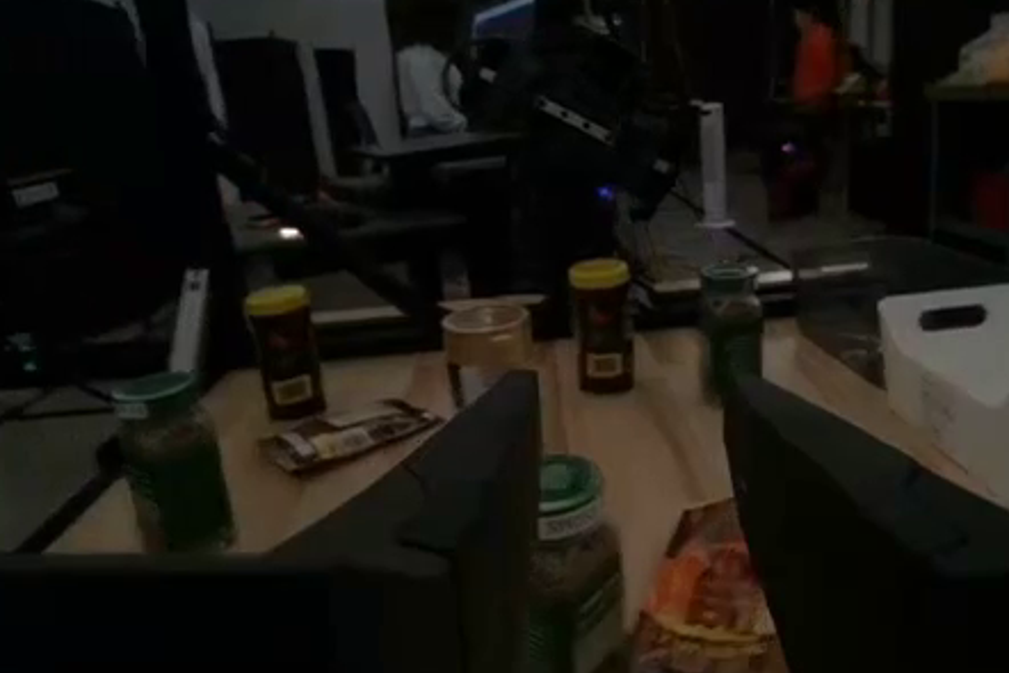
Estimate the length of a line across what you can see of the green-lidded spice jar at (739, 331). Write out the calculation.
Physical size ≈ 4.8 cm
Endpoints: (701, 331), (763, 331)
Apparent size = 763 − 701 = 62 px
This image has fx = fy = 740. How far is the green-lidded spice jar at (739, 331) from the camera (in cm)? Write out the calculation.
Distance = focal length × physical size ÷ apparent size = 740 × 4.8 ÷ 62 = 57.3 cm
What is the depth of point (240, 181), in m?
0.717
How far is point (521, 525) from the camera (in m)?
0.087
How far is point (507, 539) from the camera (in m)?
0.079
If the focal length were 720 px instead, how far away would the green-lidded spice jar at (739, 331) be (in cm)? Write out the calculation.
Distance = focal length × physical size ÷ apparent size = 720 × 4.8 ÷ 62 = 55.7 cm
